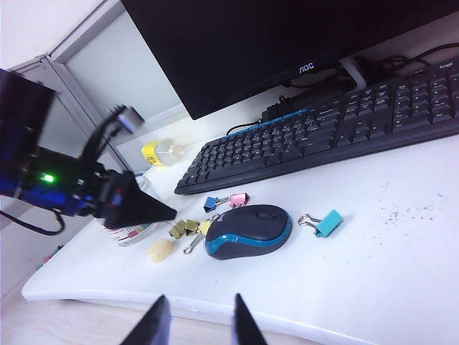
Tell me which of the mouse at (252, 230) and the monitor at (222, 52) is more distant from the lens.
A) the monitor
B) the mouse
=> A) the monitor
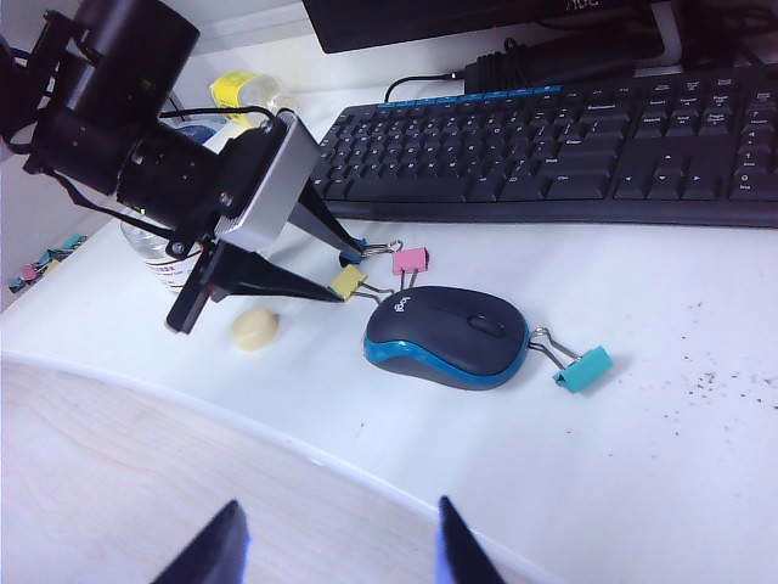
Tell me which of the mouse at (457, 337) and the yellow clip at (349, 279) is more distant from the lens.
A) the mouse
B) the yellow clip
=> B) the yellow clip
